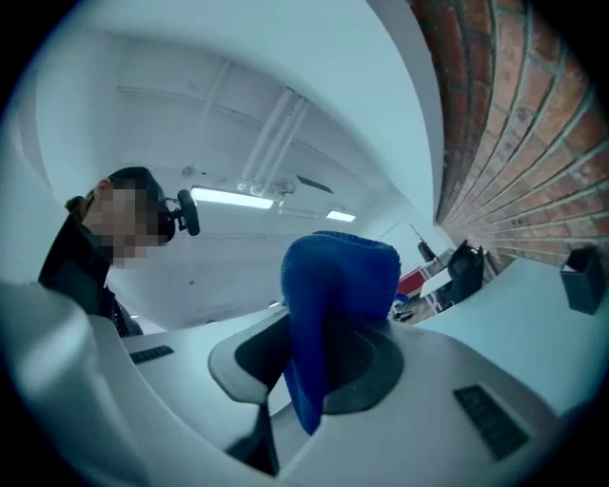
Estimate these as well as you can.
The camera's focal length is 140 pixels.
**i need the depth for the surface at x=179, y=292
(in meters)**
3.23 metres.

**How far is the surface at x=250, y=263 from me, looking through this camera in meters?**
Roughly 4.41 metres from the viewpoint.

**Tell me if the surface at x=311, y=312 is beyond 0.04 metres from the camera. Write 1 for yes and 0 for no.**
1

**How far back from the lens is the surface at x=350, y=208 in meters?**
Depth: 4.24 metres.

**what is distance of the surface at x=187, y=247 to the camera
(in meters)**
Maybe 2.69 metres.

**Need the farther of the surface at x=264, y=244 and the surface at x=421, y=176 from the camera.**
The surface at x=264, y=244, I'd say.

